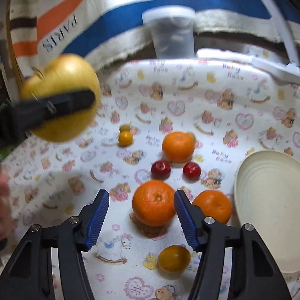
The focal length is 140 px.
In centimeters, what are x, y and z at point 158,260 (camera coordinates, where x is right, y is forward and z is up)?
(0.9, 9.9, -10.0)

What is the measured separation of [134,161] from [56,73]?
17.8cm

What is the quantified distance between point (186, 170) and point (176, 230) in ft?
0.262

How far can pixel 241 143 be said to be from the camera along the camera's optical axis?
0.727ft

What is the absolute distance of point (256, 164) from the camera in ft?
0.561

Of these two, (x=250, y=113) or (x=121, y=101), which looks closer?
(x=250, y=113)

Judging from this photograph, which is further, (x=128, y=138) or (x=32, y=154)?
(x=32, y=154)

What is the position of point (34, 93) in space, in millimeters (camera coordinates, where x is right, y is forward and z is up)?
(-85, 74, 44)

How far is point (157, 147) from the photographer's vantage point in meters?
0.256

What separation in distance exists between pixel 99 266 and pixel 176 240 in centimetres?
8.8

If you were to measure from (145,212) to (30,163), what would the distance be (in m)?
0.328

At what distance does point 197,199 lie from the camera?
130 millimetres

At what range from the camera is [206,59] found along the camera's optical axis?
19.6 cm

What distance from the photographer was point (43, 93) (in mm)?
75

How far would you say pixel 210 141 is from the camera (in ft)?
0.806

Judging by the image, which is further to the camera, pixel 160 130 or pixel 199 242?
pixel 160 130

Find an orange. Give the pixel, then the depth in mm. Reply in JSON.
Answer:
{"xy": [154, 203], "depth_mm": 128}

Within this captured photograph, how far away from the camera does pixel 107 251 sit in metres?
0.120
